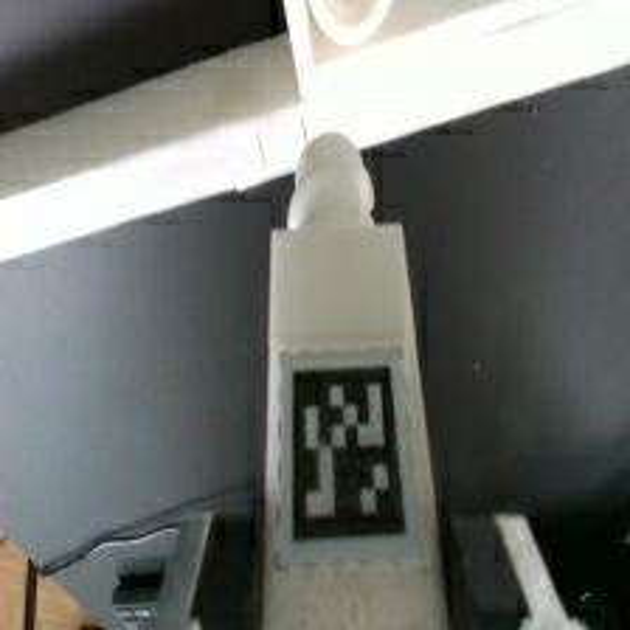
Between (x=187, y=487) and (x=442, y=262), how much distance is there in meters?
0.264

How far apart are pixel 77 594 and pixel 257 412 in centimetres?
33.2

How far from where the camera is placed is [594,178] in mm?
247

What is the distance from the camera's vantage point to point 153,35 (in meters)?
0.202

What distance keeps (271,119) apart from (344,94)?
0.032 metres

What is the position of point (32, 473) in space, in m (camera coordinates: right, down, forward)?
(-0.252, 0.081, 0.391)

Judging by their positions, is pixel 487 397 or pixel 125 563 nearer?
pixel 487 397

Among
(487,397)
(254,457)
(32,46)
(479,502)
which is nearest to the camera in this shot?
(32,46)

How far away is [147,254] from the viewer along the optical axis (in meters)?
0.268

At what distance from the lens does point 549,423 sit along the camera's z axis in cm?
36.7

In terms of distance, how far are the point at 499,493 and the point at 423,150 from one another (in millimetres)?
268

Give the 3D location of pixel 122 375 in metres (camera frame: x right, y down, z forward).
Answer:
(-0.144, 0.027, 0.325)

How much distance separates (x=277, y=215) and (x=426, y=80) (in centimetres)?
10.3

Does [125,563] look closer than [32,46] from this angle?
No

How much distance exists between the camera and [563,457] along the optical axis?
1.293 feet

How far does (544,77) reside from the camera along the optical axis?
180 mm

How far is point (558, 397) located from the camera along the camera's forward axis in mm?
350

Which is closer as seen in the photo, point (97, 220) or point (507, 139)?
point (97, 220)

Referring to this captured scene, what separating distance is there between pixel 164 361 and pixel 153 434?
0.064 metres

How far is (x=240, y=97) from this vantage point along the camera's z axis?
0.195 m

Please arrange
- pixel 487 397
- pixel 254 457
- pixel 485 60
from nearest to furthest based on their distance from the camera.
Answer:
pixel 485 60 < pixel 487 397 < pixel 254 457

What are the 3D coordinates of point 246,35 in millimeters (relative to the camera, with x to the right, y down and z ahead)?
(-33, -70, 203)

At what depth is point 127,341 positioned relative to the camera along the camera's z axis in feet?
1.007
